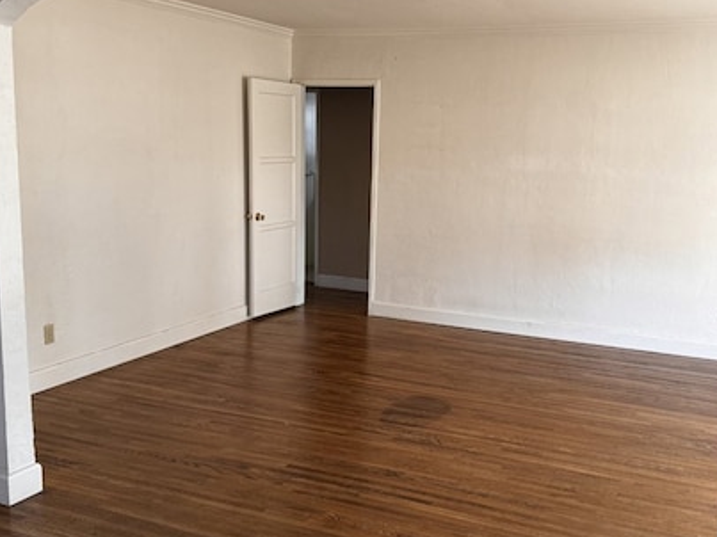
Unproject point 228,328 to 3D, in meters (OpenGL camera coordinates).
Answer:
(-1.04, -0.48, -6.29)

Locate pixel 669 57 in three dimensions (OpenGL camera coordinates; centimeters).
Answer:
(223, 151, -549)

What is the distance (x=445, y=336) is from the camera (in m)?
6.16

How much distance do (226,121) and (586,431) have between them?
3631mm

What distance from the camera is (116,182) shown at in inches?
201

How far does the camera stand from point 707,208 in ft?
18.1

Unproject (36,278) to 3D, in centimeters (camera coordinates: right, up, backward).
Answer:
(-186, -6, -459)

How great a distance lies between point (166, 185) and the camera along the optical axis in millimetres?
5545

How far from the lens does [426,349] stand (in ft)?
19.0

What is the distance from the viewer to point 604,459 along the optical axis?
12.3 ft

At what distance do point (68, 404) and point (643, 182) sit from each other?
421cm

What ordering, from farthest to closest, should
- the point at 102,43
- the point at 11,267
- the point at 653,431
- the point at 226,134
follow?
the point at 226,134 → the point at 102,43 → the point at 653,431 → the point at 11,267

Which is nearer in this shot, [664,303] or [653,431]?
[653,431]

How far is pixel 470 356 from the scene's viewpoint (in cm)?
561

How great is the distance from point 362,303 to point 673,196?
306cm

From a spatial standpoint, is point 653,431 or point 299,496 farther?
point 653,431

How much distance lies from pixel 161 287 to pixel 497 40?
10.4 ft

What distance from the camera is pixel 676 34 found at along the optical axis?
5450 mm

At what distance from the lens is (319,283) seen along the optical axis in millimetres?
8405

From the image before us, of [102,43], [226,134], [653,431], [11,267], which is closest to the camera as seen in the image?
[11,267]

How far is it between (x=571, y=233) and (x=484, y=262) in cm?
75

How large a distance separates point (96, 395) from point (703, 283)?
13.9 ft
